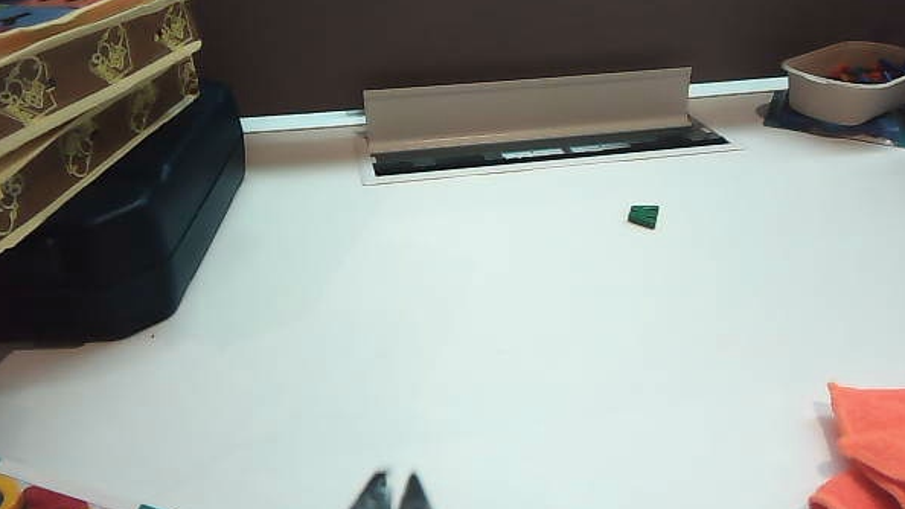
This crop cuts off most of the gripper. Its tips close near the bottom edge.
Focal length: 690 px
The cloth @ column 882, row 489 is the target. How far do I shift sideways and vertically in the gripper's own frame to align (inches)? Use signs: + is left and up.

(-8.2, -7.5)

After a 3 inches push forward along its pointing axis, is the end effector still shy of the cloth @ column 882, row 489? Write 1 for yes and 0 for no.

1

